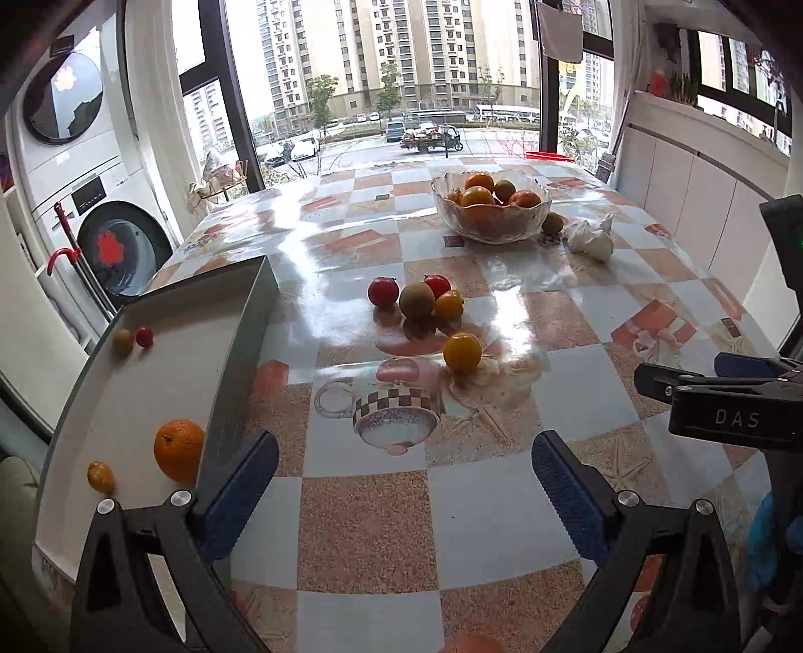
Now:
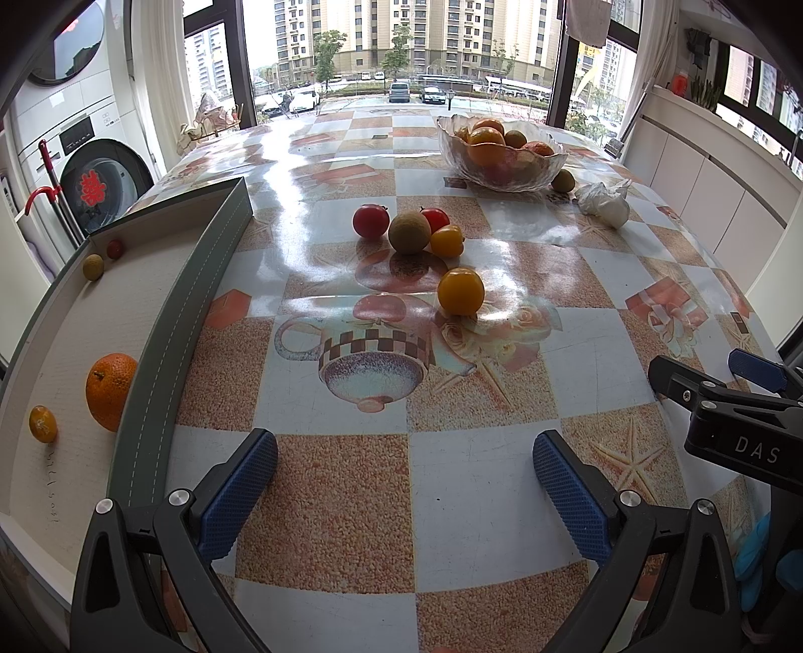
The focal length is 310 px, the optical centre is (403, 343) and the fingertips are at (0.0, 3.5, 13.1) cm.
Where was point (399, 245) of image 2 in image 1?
[409, 313]
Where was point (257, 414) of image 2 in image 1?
[306, 462]
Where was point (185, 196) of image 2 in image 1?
[214, 272]
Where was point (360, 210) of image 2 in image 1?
[373, 283]
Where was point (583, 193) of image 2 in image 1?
[571, 232]
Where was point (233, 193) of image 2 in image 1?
[260, 272]
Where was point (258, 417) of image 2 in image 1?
[307, 465]
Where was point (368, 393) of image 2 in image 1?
[393, 440]
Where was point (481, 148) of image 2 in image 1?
[472, 209]
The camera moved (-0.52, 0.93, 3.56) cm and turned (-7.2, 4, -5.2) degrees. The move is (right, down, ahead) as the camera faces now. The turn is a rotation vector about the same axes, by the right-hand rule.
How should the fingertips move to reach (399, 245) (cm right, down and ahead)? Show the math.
Match in image 1: (409, 313)
Lens distortion: too large to triangulate
Depth by eye ≈ 17.1 cm
Right of the camera ≈ -0.2 cm
Down from the camera ≈ -5.6 cm
Offset = (right, down, depth) − fingertips = (-0.2, -5.6, 17.1) − (0.0, 3.5, 13.1) = (-0.2, -9.1, 4.0) cm
Would closing now pinch that exact spot? no
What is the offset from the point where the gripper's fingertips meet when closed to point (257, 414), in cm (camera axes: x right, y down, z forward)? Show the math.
Match in image 1: (306, 462)
Lens distortion: too large to triangulate
Depth by eye ≈ 12.0 cm
Right of the camera ≈ -6.3 cm
Down from the camera ≈ 3.0 cm
Offset = (right, down, depth) − fingertips = (-6.3, 3.0, 12.0) − (0.0, 3.5, 13.1) = (-6.3, -0.5, -1.1) cm
Would closing now pinch that exact spot? no
